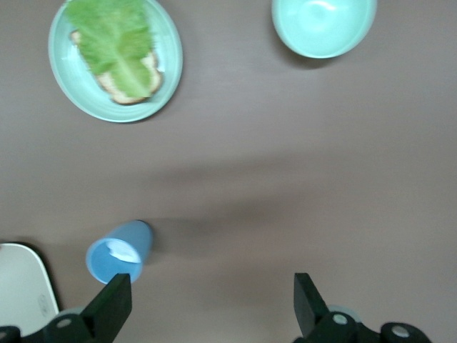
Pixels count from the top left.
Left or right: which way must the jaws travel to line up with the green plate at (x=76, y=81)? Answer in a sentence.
With the gripper as reference, the green plate at (x=76, y=81) sits to the left.
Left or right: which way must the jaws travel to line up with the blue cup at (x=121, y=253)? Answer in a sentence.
With the gripper as reference, the blue cup at (x=121, y=253) sits to the left.
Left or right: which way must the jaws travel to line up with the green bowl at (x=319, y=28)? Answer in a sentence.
With the gripper as reference, the green bowl at (x=319, y=28) sits to the right.
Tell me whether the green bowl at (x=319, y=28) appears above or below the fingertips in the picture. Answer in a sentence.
In the picture, the green bowl at (x=319, y=28) is above the fingertips.
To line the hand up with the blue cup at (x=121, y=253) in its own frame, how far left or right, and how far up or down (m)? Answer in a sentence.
To center the blue cup at (x=121, y=253) on the tool axis, the gripper moves 0.175 meters left and 0.097 meters down.
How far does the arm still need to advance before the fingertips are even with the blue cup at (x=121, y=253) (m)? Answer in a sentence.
The forward offset of the blue cup at (x=121, y=253) from the gripper's fingertips along the approach axis is 0.294 meters.
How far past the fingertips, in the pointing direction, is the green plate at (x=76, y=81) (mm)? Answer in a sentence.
Projected onto the approach axis, the distance from the fingertips to the green plate at (x=76, y=81) comes to 295 millimeters.
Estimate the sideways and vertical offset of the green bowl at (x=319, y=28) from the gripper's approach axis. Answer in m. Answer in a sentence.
The alignment correction needed for the green bowl at (x=319, y=28) in the gripper's frame is 0.148 meters right and 0.265 meters up.
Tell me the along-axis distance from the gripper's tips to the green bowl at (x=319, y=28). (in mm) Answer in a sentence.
Only counting the approach direction, the green bowl at (x=319, y=28) is forward of the fingertip plane by 288 millimeters.
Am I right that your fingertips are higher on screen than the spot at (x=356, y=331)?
Yes.
